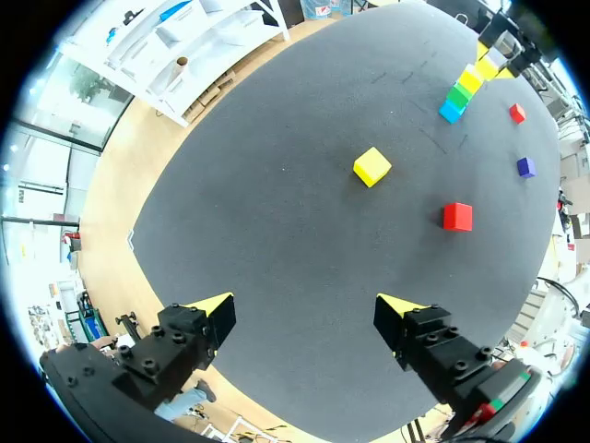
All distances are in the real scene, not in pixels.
A straight line from the spot at <288, 234> to the spot at <164, 144> would be 166.2 centimetres long.
From where the picture was taken, the spot at <428, 209> is about 20.8 centimetres away.
The spot at <355, 372> has a depth from the camera of 21.3 centimetres.
Of the spot at <341, 221> and the spot at <158, 294>, the one farther from the camera is the spot at <158, 294>.
Relative to the camera, the spot at <164, 144> sits at a depth of 121.6 centimetres.
The z-distance from the camera to the spot at <288, 234> is 23.8 centimetres.
From the viewpoint of this photo, the spot at <250, 335> is 24.2 centimetres away.
The straight-line distance between the spot at <428, 209> and the spot at <355, 372> is 24.4 centimetres.
